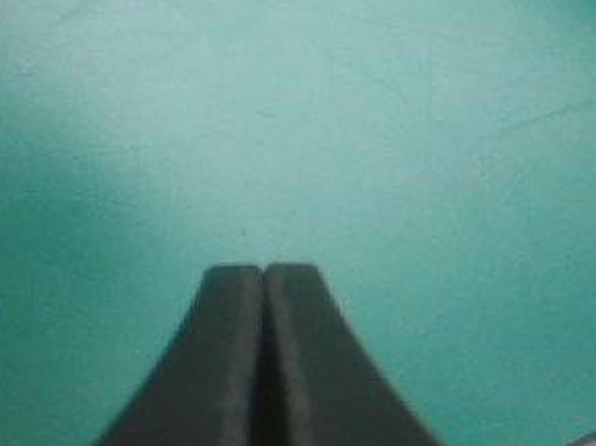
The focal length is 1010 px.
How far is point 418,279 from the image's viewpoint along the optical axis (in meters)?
0.307

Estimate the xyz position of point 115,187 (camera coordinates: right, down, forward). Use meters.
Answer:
(-0.051, -0.010, 0.284)

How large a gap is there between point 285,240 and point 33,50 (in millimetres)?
90

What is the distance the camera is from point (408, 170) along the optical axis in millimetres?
304

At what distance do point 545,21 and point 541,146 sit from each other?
3.9 cm

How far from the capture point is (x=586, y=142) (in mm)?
317

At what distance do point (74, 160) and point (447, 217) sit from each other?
11.1 cm

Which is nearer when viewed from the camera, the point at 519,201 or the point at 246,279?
the point at 246,279

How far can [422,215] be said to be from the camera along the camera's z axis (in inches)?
12.06

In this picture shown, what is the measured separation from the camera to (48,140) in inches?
10.96

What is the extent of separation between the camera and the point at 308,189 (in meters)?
0.297

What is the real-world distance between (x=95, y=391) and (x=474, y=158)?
12.9 centimetres

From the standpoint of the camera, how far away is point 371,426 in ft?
0.281

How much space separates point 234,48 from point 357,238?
0.219 feet

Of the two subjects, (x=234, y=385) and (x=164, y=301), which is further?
(x=164, y=301)

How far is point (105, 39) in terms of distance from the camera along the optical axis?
0.279 metres

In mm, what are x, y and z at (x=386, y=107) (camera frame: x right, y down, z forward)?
(26, -34, 301)

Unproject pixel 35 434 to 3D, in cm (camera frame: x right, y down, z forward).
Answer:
(-7.1, 5.7, 28.5)

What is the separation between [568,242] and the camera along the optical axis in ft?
1.044

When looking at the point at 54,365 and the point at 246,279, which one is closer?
the point at 246,279
